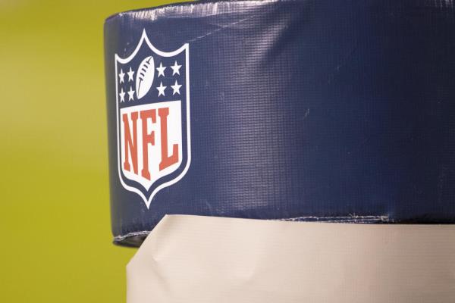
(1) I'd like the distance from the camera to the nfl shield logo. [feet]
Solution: 5 feet.
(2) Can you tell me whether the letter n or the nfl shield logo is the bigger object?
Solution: The nfl shield logo.
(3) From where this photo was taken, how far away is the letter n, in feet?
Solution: 5 feet.
